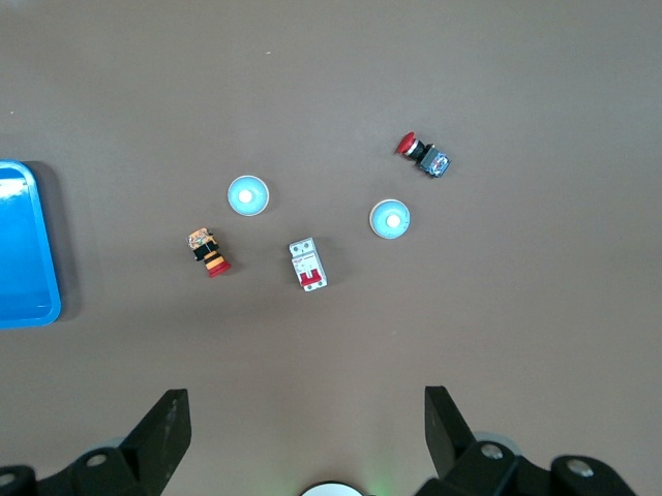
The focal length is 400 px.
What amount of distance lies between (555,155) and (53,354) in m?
0.906

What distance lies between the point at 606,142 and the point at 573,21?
192 mm

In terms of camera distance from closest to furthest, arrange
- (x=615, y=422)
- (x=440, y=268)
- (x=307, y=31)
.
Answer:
(x=307, y=31) < (x=440, y=268) < (x=615, y=422)

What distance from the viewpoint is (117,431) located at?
2.337 ft

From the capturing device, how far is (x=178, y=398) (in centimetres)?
14.0

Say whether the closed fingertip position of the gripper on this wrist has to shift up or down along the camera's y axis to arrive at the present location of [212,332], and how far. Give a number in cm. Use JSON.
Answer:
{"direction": "down", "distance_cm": 8.1}

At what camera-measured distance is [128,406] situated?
0.704m

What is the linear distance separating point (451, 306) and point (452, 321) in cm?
2.8

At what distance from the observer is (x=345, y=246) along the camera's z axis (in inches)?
26.00

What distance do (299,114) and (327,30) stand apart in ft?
0.425

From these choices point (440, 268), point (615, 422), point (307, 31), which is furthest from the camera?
point (615, 422)

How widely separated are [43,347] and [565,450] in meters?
0.953

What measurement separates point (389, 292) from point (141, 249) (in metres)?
0.417

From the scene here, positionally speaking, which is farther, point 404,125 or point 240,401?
point 240,401

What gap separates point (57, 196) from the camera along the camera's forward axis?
2.085 ft

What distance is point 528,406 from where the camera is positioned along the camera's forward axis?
0.719m

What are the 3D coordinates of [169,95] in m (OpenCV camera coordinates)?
(-0.253, -0.237, 0.612)

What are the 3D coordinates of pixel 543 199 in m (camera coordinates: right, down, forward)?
(0.344, -0.081, 0.651)

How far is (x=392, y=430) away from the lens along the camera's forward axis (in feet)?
2.371

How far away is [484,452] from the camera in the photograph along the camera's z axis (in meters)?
0.104

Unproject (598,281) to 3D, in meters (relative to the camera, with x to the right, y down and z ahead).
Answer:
(0.453, 0.055, 0.678)

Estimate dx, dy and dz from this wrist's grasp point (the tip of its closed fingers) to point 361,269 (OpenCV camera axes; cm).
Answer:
(5.8, -2.7, 50.4)

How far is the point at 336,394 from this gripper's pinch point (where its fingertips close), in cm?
57.8

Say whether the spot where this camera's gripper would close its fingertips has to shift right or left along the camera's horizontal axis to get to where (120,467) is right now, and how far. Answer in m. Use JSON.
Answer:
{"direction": "left", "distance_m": 0.043}

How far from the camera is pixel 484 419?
2.370ft

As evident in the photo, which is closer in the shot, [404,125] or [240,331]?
[404,125]

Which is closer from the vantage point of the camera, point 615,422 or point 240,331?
point 240,331
